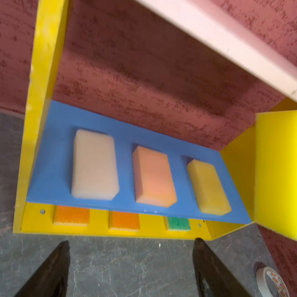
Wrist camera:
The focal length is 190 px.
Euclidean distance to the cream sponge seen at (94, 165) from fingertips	220mm
